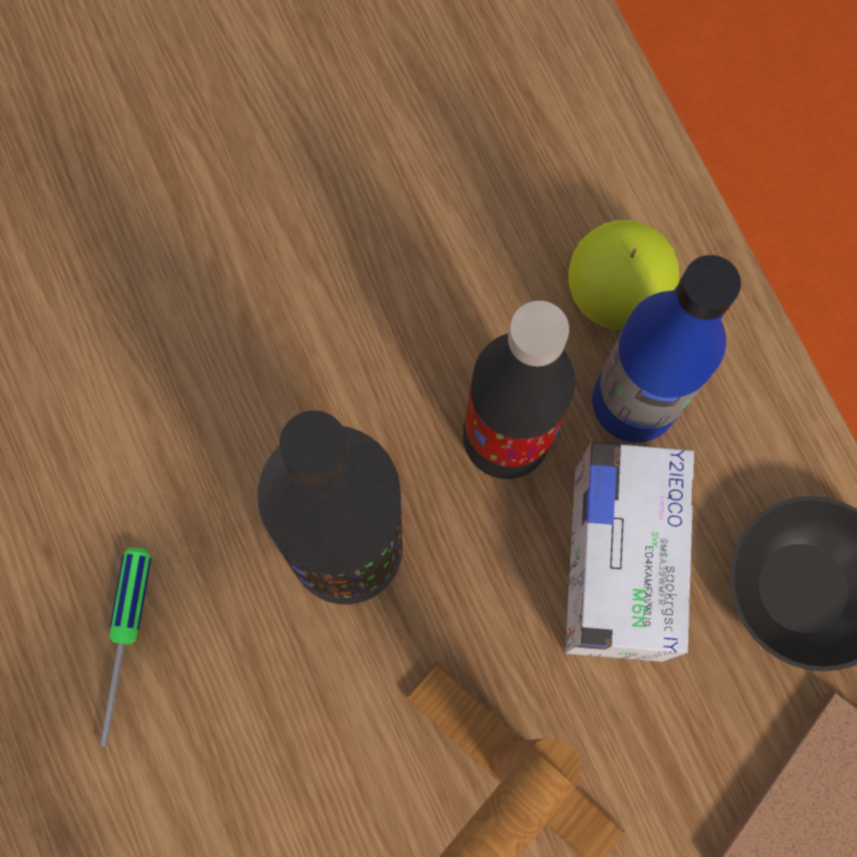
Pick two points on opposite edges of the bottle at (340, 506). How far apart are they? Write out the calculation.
Physical size ~ 7.4 cm
Edge pixels: (259, 509), (401, 504)
Apparent size = sqrt((401 - 259)**2 + (509 - 504)**2) = 142 px
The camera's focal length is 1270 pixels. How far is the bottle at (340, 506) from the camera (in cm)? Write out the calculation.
Depth = focal length * physical size / apparent size = 1270 * 7.4 / 142 = 66.2 cm
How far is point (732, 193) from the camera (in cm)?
189.4
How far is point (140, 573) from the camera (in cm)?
82.9
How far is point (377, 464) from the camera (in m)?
0.65
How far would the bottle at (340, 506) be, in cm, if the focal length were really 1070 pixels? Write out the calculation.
Depth = focal length * physical size / apparent size = 1070 * 7.4 / 142 = 55.8 cm
